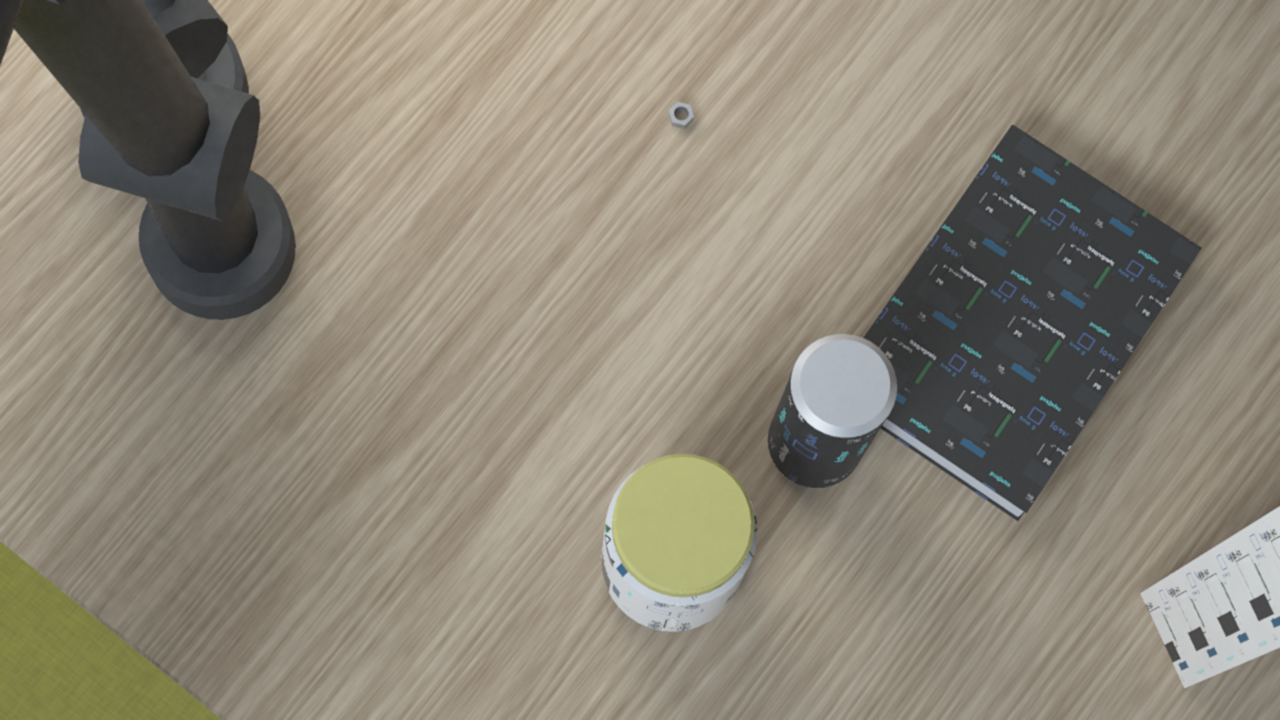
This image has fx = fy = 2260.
So how far away from us is the can at <831, 410> in this picture in centimetres? Don't use digits.
=> one hundred twelve centimetres
I'd like to know which is nearer the camera: the nut at <681, 108> or the jar at <677, 542>.
=> the jar
Where along the depth axis is the book at <1022, 319>, counting from the camera in centimetres? Don't use digits.
=> one hundred twenty-five centimetres
the depth at the spot at <949, 265> in centimetres? Don't use digits.
=> one hundred twenty-six centimetres
The can at <831, 410> to the jar at <677, 542>, how far in centimetres? Don't use digits.
=> ten centimetres
